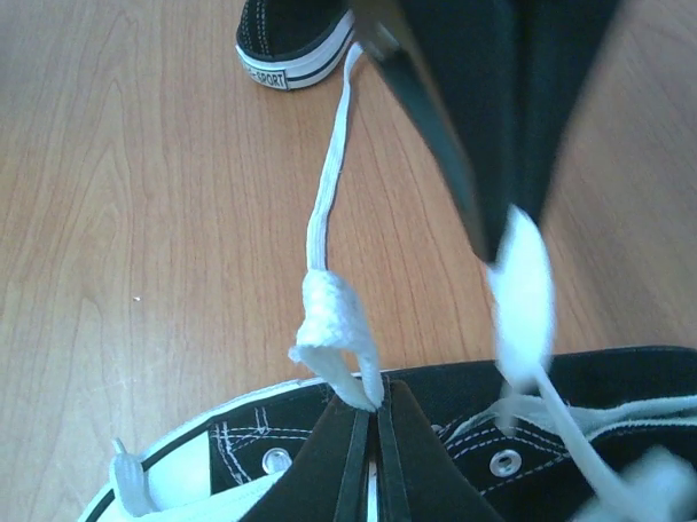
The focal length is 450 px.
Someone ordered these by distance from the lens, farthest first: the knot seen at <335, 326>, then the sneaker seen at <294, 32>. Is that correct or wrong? wrong
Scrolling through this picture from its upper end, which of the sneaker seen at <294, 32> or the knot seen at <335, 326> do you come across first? the sneaker
